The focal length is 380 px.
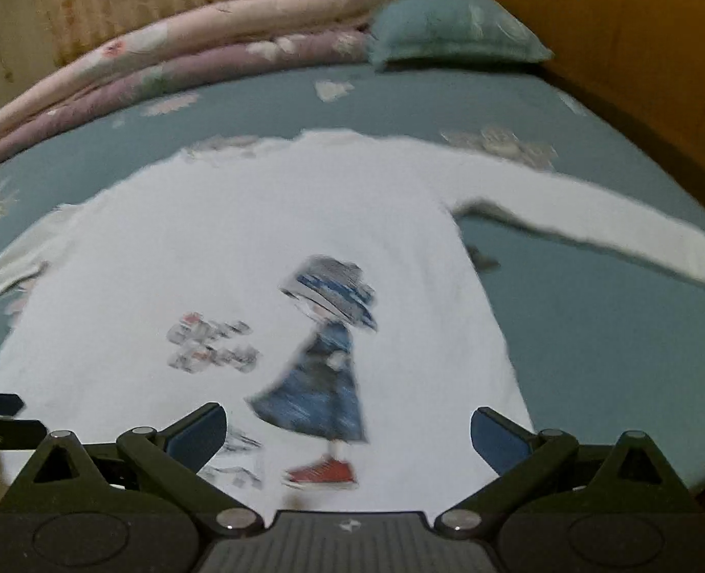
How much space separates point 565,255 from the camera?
0.28 m

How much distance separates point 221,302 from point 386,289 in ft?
0.39

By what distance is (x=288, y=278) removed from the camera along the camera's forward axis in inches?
10.94

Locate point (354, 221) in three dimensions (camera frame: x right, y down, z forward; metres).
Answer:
(0.001, -0.056, 0.323)

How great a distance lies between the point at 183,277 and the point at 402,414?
0.20 meters

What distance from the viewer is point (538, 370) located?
0.21 meters

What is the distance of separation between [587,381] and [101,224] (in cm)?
48.3

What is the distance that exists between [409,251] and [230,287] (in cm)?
13.8

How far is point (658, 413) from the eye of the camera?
17.5 cm

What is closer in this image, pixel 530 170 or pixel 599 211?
pixel 599 211

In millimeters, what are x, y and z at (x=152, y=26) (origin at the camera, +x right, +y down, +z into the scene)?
(-512, -691, 713)

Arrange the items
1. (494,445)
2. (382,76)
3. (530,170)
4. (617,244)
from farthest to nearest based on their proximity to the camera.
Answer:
(382,76) → (530,170) → (617,244) → (494,445)

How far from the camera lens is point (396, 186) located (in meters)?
0.36

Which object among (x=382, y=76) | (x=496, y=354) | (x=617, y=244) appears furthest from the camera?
(x=382, y=76)

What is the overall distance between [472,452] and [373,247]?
173 mm

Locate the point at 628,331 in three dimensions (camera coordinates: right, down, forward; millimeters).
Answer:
(201, 28, 222)

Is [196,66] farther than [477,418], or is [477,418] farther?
[196,66]

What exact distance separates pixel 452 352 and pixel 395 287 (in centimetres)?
6.5

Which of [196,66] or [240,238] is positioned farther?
[196,66]

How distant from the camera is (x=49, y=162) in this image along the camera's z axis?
587 mm

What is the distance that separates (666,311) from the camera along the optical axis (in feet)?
0.75

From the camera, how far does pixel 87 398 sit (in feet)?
0.68

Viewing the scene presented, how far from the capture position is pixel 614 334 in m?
0.22
